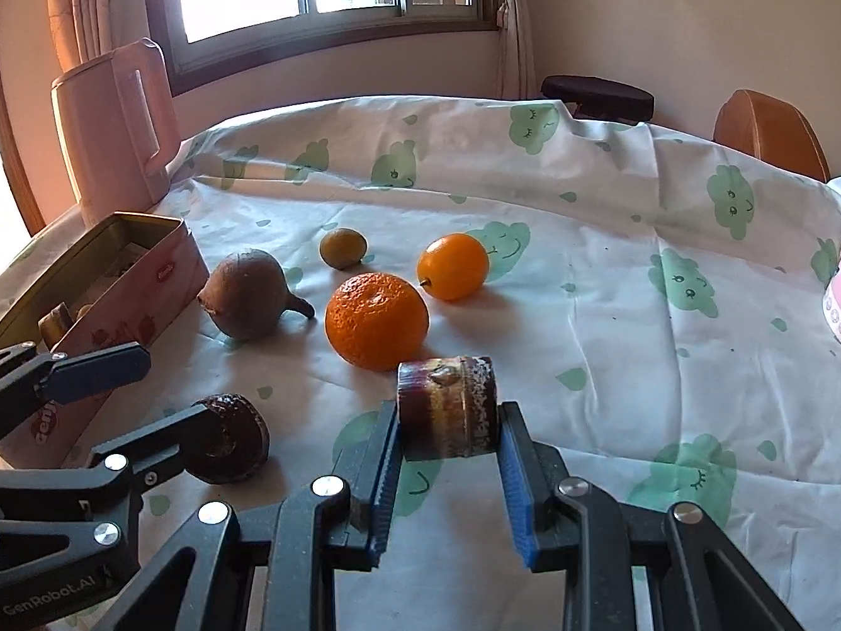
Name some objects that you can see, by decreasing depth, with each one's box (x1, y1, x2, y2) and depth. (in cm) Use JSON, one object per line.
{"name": "black stool", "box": [541, 76, 654, 123], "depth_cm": 154.8}
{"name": "brown round fruit", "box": [319, 228, 368, 270], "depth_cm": 22.8}
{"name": "small orange fruit", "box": [417, 233, 489, 302], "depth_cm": 19.7}
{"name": "small orange fruit", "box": [325, 273, 429, 372], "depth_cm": 15.8}

